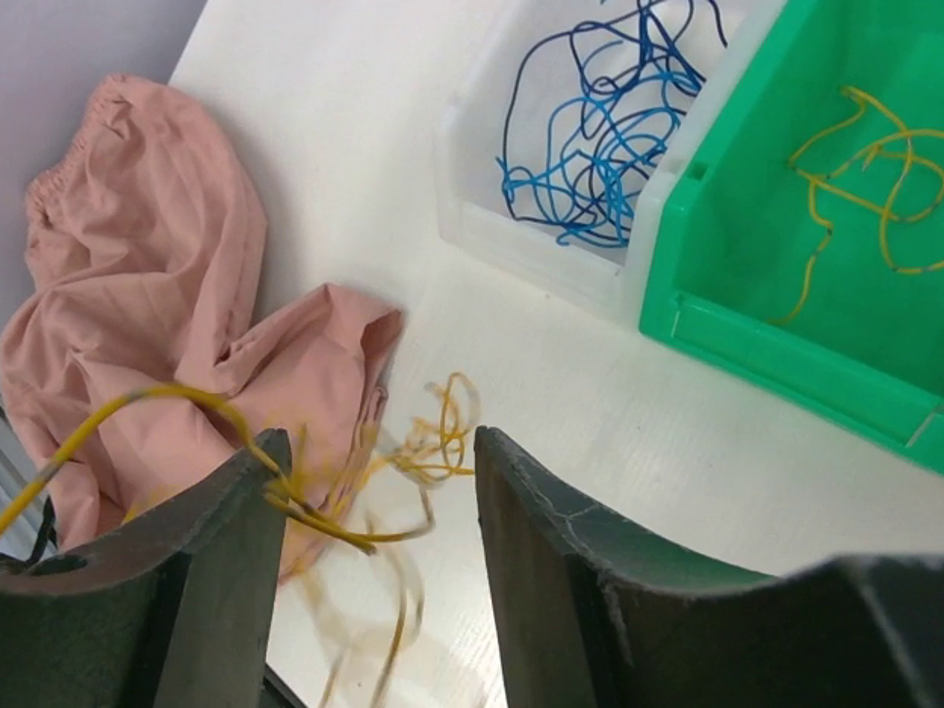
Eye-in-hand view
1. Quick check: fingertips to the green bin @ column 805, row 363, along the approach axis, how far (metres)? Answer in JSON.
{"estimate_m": 0.071}
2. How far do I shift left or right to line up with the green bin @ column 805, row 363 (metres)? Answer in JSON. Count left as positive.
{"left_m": -0.158}
